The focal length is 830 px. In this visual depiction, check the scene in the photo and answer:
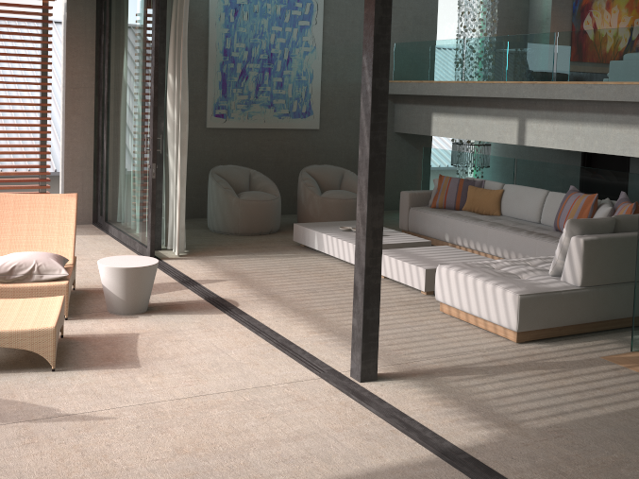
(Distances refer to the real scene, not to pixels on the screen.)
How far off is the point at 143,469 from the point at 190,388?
3.49 feet

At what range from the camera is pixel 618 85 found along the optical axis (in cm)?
838

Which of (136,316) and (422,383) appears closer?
(422,383)

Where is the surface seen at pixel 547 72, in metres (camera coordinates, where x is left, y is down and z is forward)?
(-2.65, -1.93, 9.53)

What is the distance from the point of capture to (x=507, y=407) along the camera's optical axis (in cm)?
489

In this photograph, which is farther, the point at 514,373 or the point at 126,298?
the point at 126,298

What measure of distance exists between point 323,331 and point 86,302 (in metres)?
2.03

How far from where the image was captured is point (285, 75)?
1155 cm

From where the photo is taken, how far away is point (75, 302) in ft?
22.6

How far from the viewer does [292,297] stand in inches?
285

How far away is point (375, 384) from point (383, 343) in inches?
34.0

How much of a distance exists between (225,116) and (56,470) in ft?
25.5

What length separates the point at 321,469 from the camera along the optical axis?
4.08 m

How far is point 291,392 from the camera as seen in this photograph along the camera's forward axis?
16.6ft

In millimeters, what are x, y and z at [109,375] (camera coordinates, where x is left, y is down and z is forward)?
(1290, 826, 5221)

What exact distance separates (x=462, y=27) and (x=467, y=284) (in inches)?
299

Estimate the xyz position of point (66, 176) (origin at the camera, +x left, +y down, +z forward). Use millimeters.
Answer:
(3174, -793, 10420)

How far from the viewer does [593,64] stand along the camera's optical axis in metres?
8.92

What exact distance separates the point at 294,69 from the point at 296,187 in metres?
1.69

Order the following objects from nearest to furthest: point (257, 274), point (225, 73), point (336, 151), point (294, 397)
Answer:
point (294, 397) → point (257, 274) → point (225, 73) → point (336, 151)

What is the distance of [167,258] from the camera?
28.4 ft

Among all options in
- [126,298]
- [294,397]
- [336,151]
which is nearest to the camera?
[294,397]

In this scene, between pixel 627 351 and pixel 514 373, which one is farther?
pixel 627 351
